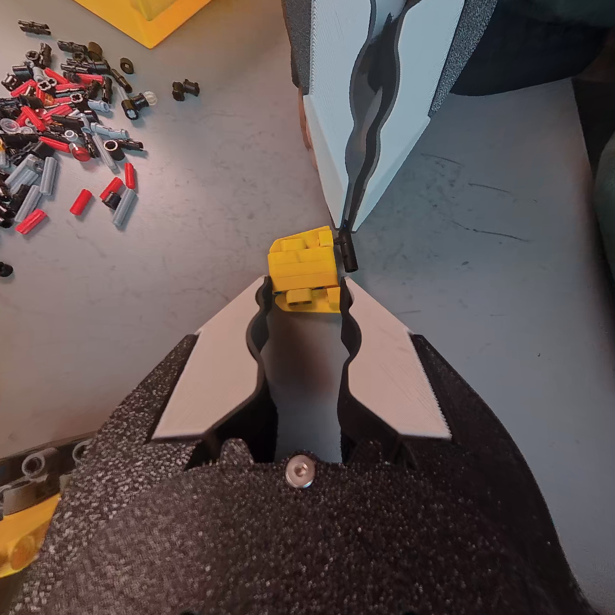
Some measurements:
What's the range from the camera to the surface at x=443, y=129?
19.7 cm

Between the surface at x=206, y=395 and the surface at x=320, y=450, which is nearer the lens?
the surface at x=206, y=395

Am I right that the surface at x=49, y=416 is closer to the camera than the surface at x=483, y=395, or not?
yes

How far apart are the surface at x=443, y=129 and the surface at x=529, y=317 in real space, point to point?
15.1 cm

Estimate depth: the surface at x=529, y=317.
16.9 cm

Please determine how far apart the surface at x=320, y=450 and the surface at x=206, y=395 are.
9.0 cm

